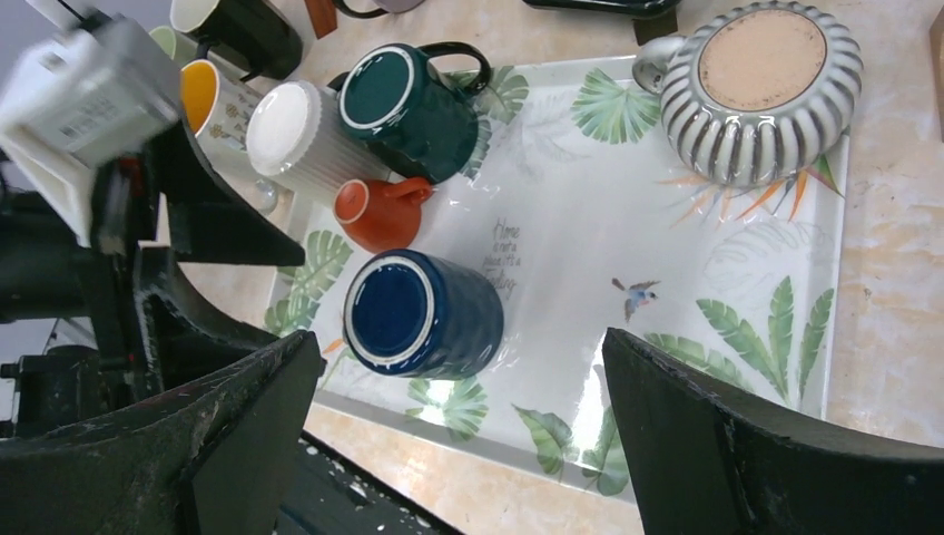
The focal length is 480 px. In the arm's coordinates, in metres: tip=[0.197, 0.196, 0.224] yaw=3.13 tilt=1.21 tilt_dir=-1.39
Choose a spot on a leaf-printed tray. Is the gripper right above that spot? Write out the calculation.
Leaf-printed tray: pixel (608, 242)
Going straight down, the gripper lands at: (600, 381)
Error right in the picture ≈ 0.014 m
Error up in the picture ≈ 0.096 m
Picture right, in the arm's axes = (cos(yaw), sin(yaw)) = (cos(3.13), sin(3.13)) = (-1.000, 0.012)
Picture up, in the arm's axes = (-sin(yaw), cos(yaw)) = (-0.012, -1.000)
Move = error right × picture right + error up × picture up = 0.014 × (-1.000, 0.012) + 0.096 × (-0.012, -1.000) = (-0.015, -0.096) m
Goal = tip + move = (0.197, 0.196) + (-0.015, -0.096) = (0.182, 0.100) m
Length of the move = √((-0.015)² + (-0.096)²) = 0.097 m
Lined up (within 0.02 m)? 0.097 ≥ 0.02, so no
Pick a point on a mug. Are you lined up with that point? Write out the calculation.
Mug: pixel (424, 317)
Going straight down, the gripper lands at: (600, 381)
Error right in the picture ≈ -0.085 m
Error up in the picture ≈ 0.035 m
Picture right, in the arm's axes = (cos(yaw), sin(yaw)) = (cos(3.13), sin(3.13)) = (-1.000, 0.012)
Picture up, in the arm's axes = (-sin(yaw), cos(yaw)) = (-0.012, -1.000)
Move = error right × picture right + error up × picture up = -0.085 × (-1.000, 0.012) + 0.035 × (-0.012, -1.000) = (0.085, -0.036) m
Goal = tip + move = (0.197, 0.196) + (0.085, -0.036) = (0.282, 0.160) m
Length of the move = √(0.085² + (-0.036)²) = 0.092 m
Lined up (within 0.02 m)? 0.092 ≥ 0.02, so no
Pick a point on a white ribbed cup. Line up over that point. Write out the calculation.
White ribbed cup: pixel (306, 155)
Going straight down, the gripper lands at: (600, 381)
Error right in the picture ≈ -0.195 m
Error up in the picture ≈ 0.171 m
Picture right, in the arm's axes = (cos(yaw), sin(yaw)) = (cos(3.13), sin(3.13)) = (-1.000, 0.012)
Picture up, in the arm's axes = (-sin(yaw), cos(yaw)) = (-0.012, -1.000)
Move = error right × picture right + error up × picture up = -0.195 × (-1.000, 0.012) + 0.171 × (-0.012, -1.000) = (0.193, -0.173) m
Goal = tip + move = (0.197, 0.196) + (0.193, -0.173) = (0.390, 0.023) m
Length of the move = √(0.193² + (-0.173)²) = 0.259 m
Lined up before moving (within 0.02 m)? 0.259 ≥ 0.02, so no
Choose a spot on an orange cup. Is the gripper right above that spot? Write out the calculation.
Orange cup: pixel (379, 214)
Going straight down, the gripper lands at: (600, 381)
Error right in the picture ≈ -0.156 m
Error up in the picture ≈ 0.131 m
Picture right, in the arm's axes = (cos(yaw), sin(yaw)) = (cos(3.13), sin(3.13)) = (-1.000, 0.012)
Picture up, in the arm's axes = (-sin(yaw), cos(yaw)) = (-0.012, -1.000)
Move = error right × picture right + error up × picture up = -0.156 × (-1.000, 0.012) + 0.131 × (-0.012, -1.000) = (0.154, -0.133) m
Goal = tip + move = (0.197, 0.196) + (0.154, -0.133) = (0.351, 0.063) m
Length of the move = √(0.154² + (-0.133)²) = 0.203 m
Lined up (within 0.02 m)? 0.203 ≥ 0.02, so no
